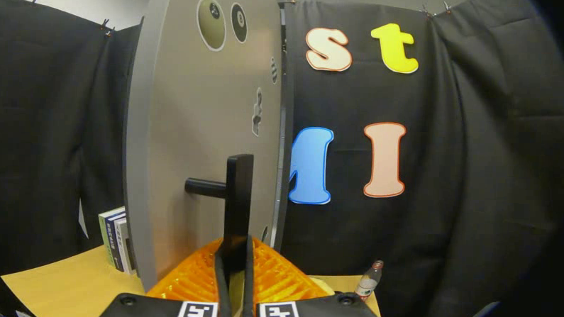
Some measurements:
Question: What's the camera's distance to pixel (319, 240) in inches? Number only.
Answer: 34.0

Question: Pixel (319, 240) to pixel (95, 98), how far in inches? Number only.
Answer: 51.2

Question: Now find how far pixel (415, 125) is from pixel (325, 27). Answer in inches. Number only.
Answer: 23.1

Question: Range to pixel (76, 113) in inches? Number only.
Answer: 31.1

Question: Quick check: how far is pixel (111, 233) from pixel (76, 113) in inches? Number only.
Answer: 29.2

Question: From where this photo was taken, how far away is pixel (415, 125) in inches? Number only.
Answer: 31.3

